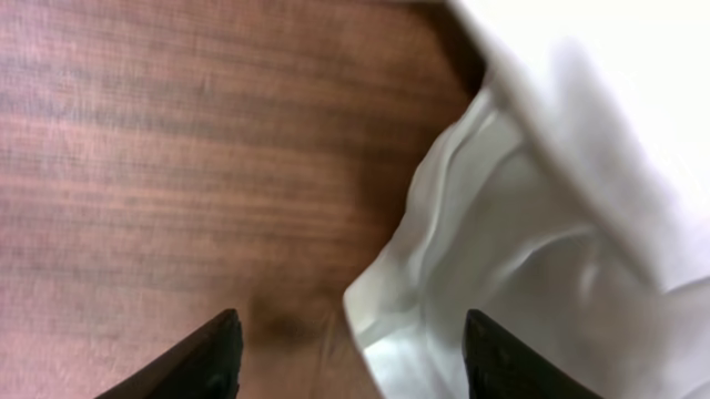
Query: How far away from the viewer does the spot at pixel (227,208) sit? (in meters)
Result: Depth: 0.101 m.
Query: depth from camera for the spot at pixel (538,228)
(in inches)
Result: The camera is 5.0 in from the spot at pixel (538,228).
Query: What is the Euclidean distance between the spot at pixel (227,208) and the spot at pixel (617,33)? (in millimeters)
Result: About 142 mm.
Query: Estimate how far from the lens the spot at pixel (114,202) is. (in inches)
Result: Depth: 3.7 in.
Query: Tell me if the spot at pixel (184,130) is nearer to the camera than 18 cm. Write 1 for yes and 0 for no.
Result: 1
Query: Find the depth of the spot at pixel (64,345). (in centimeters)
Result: I'd say 9.7 cm.
